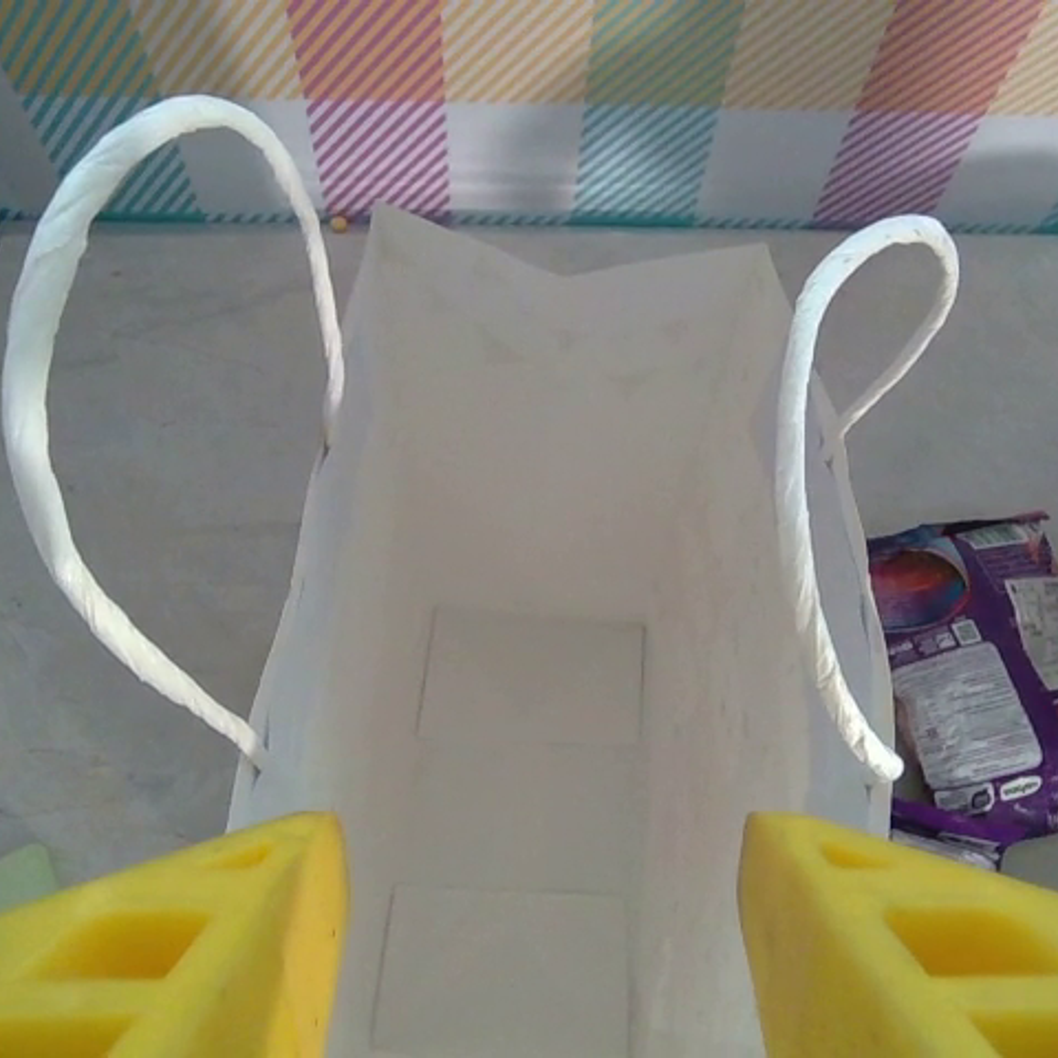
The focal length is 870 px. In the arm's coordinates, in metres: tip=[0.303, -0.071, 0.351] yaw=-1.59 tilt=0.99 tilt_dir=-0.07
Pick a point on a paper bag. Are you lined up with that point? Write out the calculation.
Paper bag: pixel (549, 730)
Spot straight below the gripper: (489, 996)
Error right in the image ≈ 0.028 m
Error up in the image ≈ 0.119 m
Image right, in the arm's axes = (cos(yaw), sin(yaw)) = (cos(-1.59), sin(-1.59)) = (-0.019, -1.000)
Image up, in the arm's axes = (-sin(yaw), cos(yaw)) = (1.000, -0.019)
Move = error right × image right + error up × image up = 0.028 × (-0.019, -1.000) + 0.119 × (1.000, -0.019) = (0.118, -0.030) m
New position = tip + move = (0.303, -0.071) + (0.118, -0.030) = (0.421, -0.101) m
Length of the move = √(0.118² + (-0.030)²) = 0.122 m
Lined up (within 0.02 m)? 0.122 ≥ 0.02, so no
